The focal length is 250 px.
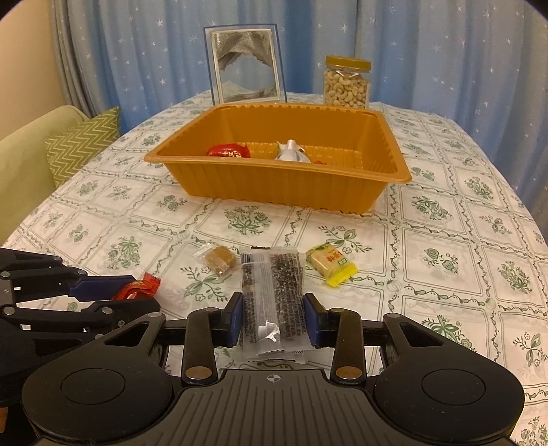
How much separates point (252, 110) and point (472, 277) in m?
0.372

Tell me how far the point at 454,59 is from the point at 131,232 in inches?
34.05

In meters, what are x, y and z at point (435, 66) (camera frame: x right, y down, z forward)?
(0.474, -0.497, 0.509)

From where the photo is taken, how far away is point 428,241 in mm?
223

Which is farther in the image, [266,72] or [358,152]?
[266,72]

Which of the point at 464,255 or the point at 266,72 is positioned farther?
the point at 266,72

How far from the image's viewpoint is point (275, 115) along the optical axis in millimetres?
366

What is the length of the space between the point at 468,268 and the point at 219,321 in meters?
0.232

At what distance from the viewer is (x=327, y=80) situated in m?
0.432

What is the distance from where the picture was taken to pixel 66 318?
9.3cm

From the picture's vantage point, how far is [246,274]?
0.479ft

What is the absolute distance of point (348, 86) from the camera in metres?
0.415

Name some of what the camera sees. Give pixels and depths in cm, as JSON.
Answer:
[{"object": "zigzag cushion", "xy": [80, 147], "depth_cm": 76.0}, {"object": "round table", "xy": [462, 206], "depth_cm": 26.2}, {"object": "yellow-wrapped biscuit", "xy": [330, 262], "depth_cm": 19.8}, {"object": "brown caramel", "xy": [220, 262], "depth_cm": 20.6}, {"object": "silver packet", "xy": [290, 152], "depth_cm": 30.4}]

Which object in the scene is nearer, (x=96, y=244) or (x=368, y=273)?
(x=368, y=273)

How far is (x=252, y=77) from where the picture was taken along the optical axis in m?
0.493

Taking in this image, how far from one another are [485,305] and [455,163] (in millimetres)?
285

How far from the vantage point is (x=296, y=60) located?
2.223ft

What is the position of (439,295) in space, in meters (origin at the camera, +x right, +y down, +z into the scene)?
(0.139, 0.048, 0.177)
